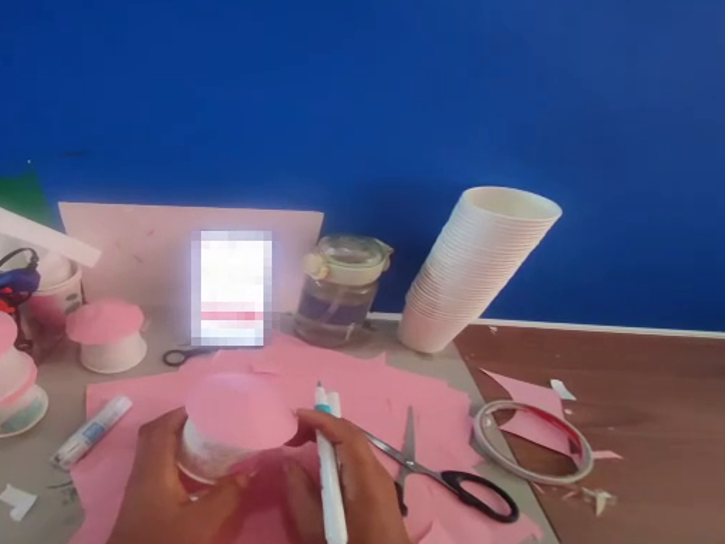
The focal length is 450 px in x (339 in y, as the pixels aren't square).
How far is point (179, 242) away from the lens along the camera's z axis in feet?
1.421

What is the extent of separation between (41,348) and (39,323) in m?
0.045

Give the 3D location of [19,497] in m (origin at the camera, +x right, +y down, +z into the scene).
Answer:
(-0.251, 0.231, 0.294)

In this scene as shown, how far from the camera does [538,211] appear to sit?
405 mm

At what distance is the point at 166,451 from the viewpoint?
0.294 meters

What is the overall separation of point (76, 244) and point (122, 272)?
79 millimetres

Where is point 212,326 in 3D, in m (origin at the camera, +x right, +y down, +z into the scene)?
(-0.159, 0.081, 0.472)

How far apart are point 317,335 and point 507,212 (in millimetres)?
242

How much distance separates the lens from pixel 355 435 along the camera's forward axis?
1.014 feet

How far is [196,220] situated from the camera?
0.418 m

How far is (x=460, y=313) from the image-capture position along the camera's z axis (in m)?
0.490

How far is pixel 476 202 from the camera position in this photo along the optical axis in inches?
15.70

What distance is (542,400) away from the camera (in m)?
0.516

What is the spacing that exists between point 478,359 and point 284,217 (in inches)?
11.44

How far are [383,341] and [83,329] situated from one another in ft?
1.051

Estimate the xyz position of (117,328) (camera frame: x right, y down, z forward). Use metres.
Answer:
(-0.226, 0.074, 0.386)

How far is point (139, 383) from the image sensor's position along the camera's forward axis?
0.407 meters
